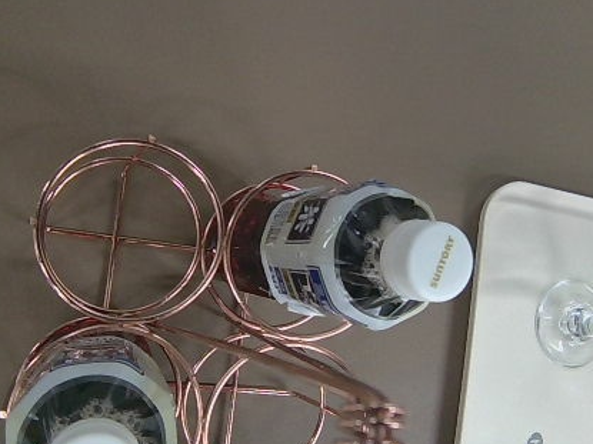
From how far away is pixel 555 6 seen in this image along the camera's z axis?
55.0 centimetres

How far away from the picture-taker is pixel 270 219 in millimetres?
334

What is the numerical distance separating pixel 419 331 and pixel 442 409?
6.0cm

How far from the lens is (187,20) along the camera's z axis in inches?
17.35

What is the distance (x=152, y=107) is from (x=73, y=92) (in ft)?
0.160

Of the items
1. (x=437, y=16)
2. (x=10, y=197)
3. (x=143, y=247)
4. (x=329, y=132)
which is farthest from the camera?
(x=437, y=16)

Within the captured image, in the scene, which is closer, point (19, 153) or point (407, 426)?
point (19, 153)

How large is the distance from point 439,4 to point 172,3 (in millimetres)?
205

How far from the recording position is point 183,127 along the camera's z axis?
17.15 inches

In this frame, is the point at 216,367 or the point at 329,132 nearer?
the point at 216,367

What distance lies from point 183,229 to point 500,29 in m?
0.298

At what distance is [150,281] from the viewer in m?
0.421

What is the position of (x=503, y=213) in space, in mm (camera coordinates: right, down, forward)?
(160, -7, 518)

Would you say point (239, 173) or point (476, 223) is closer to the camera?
point (239, 173)

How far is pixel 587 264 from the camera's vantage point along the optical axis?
0.545m

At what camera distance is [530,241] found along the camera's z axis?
0.525 m

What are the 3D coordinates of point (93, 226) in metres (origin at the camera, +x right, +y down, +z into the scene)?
(-0.126, 0.003, 0.411)

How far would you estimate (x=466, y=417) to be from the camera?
49.6 cm

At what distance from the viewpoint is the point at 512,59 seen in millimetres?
532

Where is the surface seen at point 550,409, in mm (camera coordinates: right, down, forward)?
(200, 148, 524)

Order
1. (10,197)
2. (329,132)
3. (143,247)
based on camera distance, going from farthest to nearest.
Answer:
(329,132) → (143,247) → (10,197)

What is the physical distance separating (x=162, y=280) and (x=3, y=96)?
0.481ft

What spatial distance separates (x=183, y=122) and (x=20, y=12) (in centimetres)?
11.7
